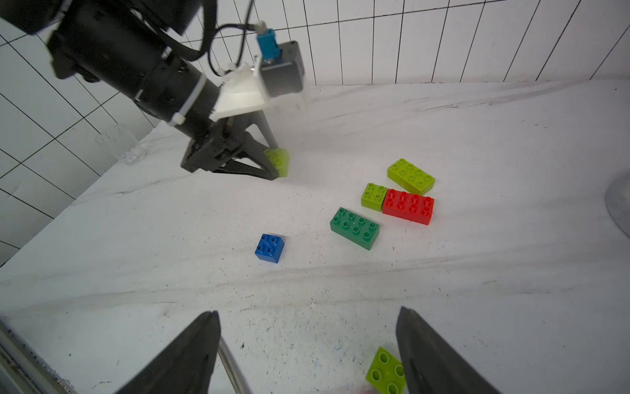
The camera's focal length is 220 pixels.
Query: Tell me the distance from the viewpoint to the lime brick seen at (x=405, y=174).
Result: 34.9 cm.
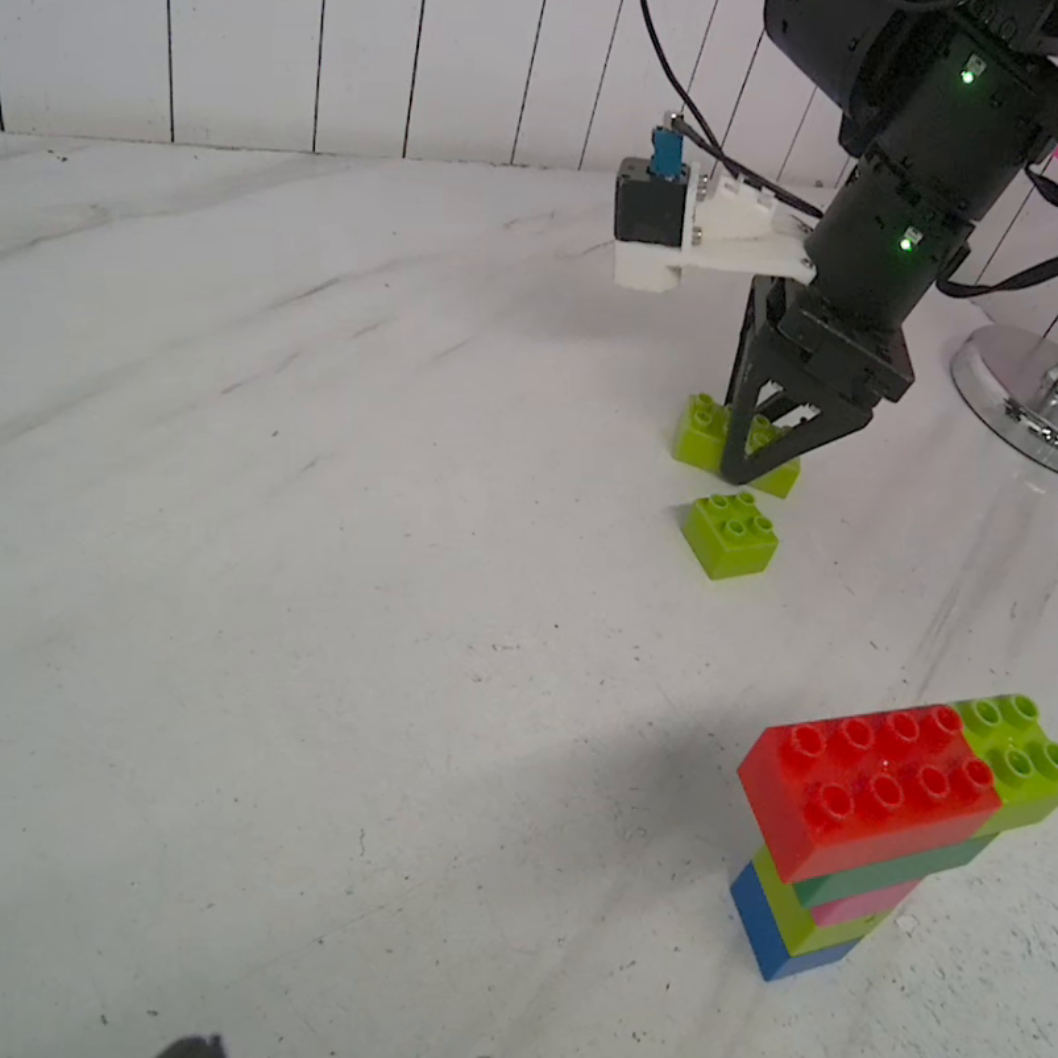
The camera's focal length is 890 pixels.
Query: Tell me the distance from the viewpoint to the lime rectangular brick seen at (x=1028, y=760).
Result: 25.5 cm.
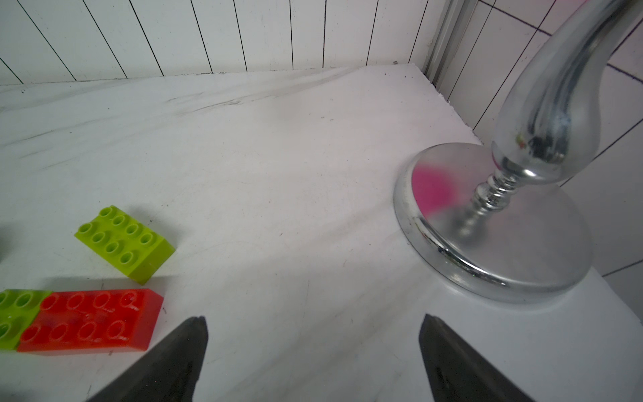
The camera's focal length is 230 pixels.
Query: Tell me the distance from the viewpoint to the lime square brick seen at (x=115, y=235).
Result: 17.3 cm.
